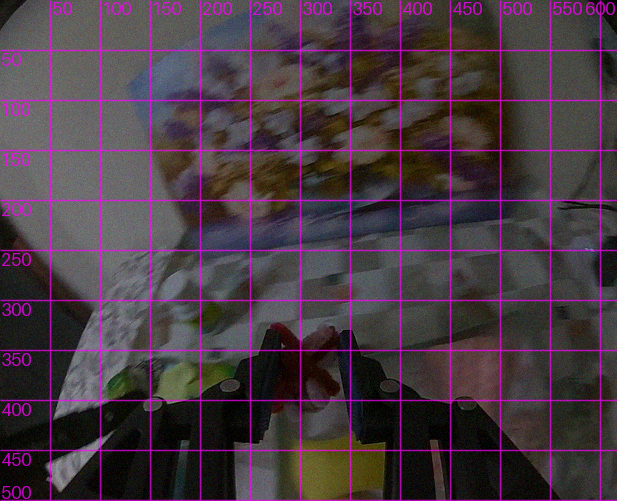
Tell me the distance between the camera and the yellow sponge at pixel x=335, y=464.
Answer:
0.178 metres
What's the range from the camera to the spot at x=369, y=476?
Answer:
0.161 metres
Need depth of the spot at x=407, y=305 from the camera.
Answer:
0.312 metres
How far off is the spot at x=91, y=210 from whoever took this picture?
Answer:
0.593 metres
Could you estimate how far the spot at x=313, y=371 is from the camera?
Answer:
0.116 metres
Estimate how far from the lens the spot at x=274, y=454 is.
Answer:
0.225 metres
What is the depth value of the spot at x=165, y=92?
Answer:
0.331 metres
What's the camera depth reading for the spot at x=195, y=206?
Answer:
0.451 metres
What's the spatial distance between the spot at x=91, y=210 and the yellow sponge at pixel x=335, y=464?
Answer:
0.881 metres
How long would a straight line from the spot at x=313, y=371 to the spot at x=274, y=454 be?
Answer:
0.207 metres
